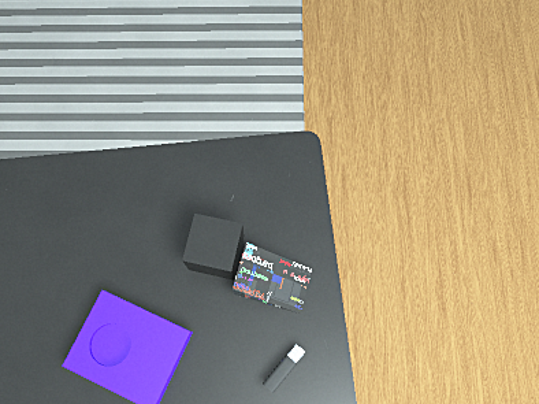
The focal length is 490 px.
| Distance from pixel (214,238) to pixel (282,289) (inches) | 3.6 |
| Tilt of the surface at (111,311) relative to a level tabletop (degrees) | 0 |
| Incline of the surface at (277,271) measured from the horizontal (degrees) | 27 |
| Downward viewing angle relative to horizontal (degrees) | 71 |
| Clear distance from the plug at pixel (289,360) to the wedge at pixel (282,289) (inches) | 1.3 |
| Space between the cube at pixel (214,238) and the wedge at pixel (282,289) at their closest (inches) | 0.2 |
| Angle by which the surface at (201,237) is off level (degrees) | 0 |
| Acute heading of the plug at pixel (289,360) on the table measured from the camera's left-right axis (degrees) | 50 |
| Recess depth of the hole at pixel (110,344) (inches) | 0.2 |
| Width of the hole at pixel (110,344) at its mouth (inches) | 1.7 |
